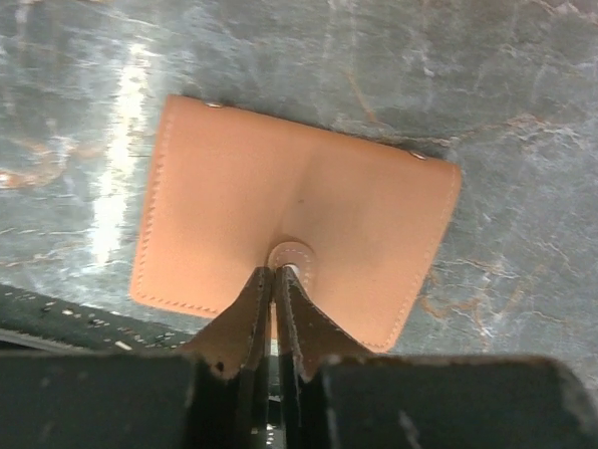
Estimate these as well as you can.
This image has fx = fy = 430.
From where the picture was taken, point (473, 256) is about 179mm away.
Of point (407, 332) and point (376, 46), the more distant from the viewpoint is point (407, 332).
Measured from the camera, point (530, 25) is 156mm away.
